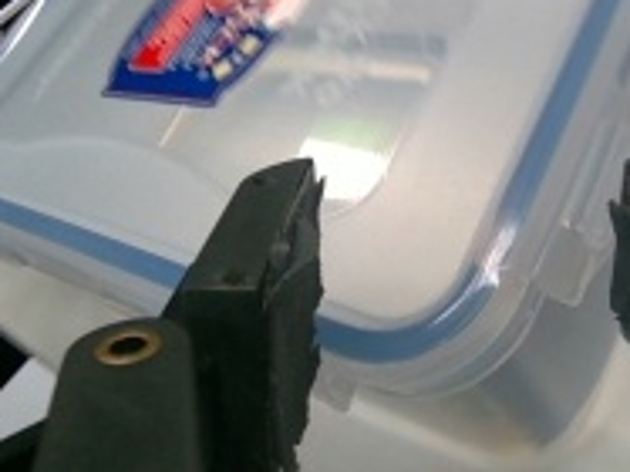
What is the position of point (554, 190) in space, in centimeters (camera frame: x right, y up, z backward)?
(3.3, 0.6, -9.8)

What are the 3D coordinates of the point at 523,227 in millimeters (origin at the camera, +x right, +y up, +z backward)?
(31, 1, -106)

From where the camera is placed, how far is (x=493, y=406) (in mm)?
140

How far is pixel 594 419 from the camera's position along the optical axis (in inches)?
5.76

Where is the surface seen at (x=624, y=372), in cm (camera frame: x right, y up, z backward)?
(6.5, -2.9, -14.9)

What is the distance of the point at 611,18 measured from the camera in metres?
0.120

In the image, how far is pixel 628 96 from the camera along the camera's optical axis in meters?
0.121

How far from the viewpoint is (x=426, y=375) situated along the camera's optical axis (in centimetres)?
11.1

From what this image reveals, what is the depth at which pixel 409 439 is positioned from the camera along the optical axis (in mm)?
163

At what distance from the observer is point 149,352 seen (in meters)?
0.075

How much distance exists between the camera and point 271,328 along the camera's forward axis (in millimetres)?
79

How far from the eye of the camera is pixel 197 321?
80 mm
